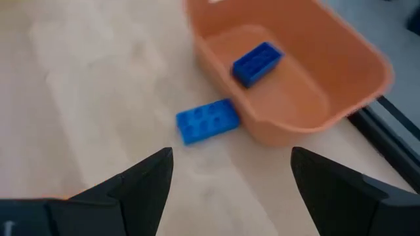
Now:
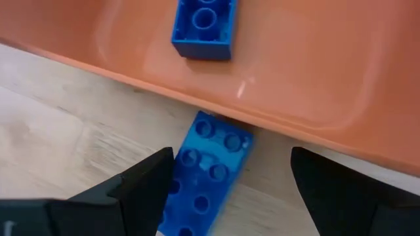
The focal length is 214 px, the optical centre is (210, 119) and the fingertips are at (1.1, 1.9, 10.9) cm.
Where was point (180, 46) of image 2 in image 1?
[234, 68]
